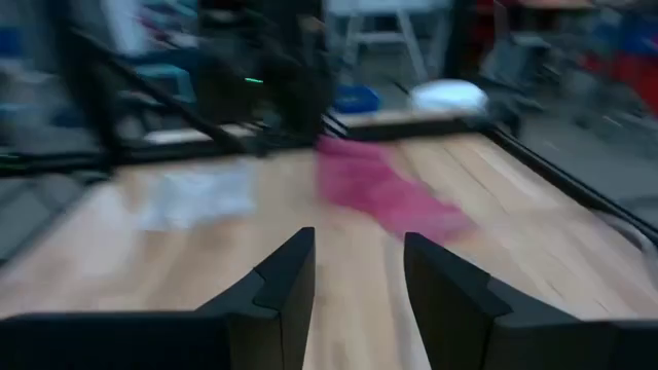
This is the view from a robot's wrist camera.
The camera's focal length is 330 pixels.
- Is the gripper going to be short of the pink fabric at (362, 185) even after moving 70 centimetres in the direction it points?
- Nope
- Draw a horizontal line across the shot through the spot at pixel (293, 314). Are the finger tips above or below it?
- Above
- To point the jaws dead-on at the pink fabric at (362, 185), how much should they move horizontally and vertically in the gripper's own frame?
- Right by 3.4 centimetres; down by 11.1 centimetres
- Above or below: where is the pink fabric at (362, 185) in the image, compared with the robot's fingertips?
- Above
